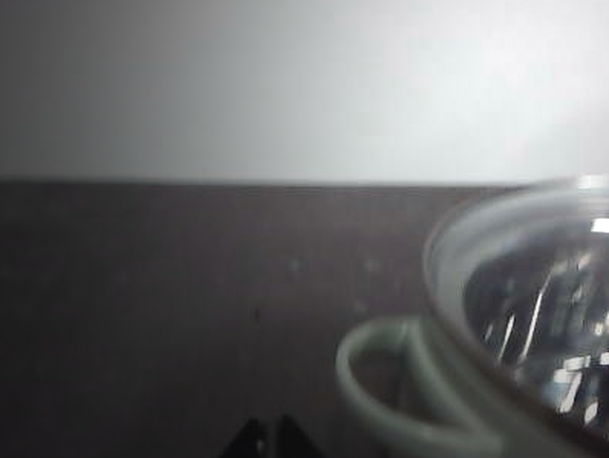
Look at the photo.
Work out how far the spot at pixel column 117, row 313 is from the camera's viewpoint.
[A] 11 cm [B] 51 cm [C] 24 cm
B
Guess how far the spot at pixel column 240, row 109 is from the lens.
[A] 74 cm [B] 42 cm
A
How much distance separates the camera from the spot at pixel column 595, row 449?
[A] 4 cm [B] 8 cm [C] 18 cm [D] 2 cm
C
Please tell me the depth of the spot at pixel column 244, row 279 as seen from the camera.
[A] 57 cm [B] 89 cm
A
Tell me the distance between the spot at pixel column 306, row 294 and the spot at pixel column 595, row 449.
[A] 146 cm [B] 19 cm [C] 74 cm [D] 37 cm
D
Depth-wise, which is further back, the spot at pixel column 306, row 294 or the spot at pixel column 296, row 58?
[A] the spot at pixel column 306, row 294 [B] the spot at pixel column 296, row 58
B
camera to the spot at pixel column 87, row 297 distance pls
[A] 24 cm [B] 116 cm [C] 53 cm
C
